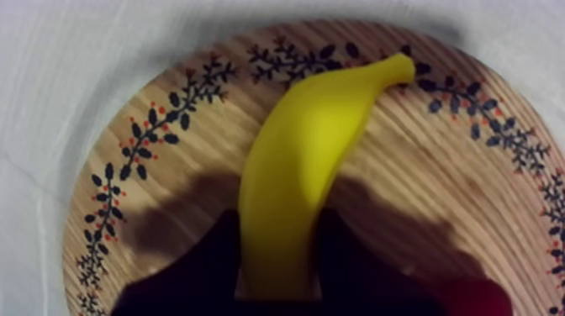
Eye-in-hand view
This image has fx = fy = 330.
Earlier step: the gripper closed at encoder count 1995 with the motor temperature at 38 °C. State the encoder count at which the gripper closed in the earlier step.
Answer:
The gripper closed at encoder count 1995.
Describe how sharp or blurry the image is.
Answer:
Slightly blurry and soft
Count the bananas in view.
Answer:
One
Which is further off, the round wooden board @ x=168, y=168 or the yellow banana @ x=312, y=168?
Answer:
The round wooden board
how far away is the point at x=428, y=133 from the camera in this shot
Answer:
~13.2 cm
How far is the point at x=330, y=66 from where the picture was taken?
Answer:
~13.2 cm
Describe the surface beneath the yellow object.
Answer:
It is a round wood-grain board or plate with a border of dark leaves and small red berries, set on a pale grey surface.
